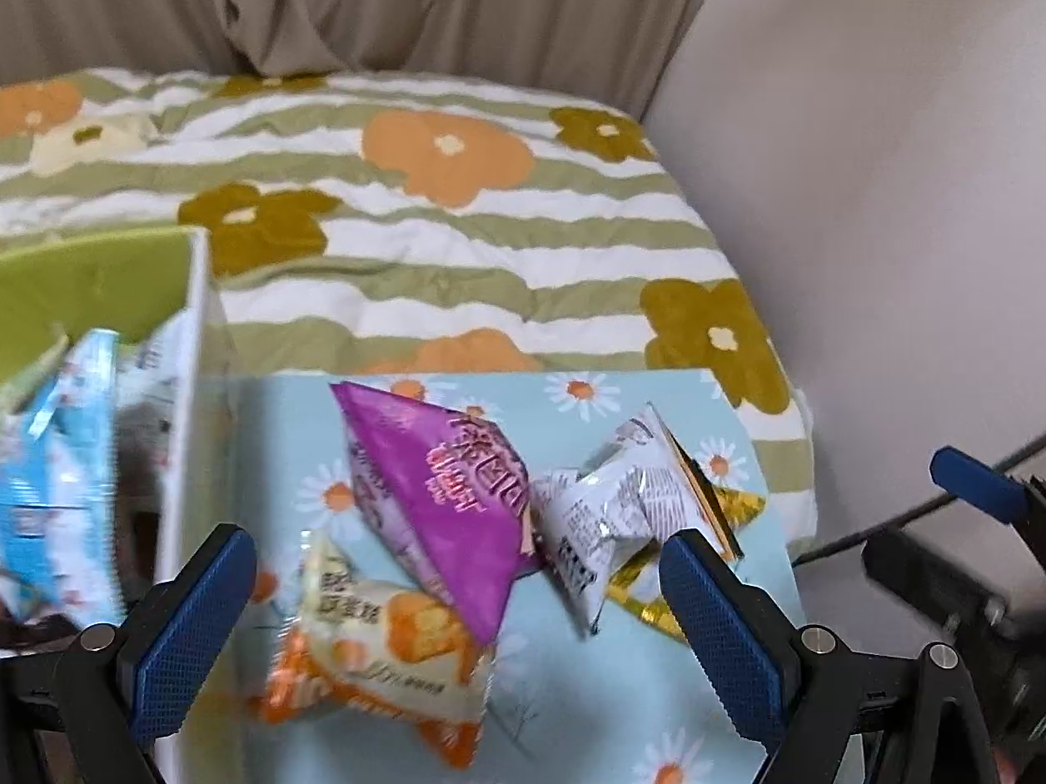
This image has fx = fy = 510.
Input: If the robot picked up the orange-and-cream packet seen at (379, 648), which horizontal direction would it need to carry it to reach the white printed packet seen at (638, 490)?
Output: right
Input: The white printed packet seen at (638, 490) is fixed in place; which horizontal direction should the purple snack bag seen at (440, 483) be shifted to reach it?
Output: right
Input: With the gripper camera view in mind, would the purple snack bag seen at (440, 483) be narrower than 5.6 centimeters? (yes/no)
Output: no
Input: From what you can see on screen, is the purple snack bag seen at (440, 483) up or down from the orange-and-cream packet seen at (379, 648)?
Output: up
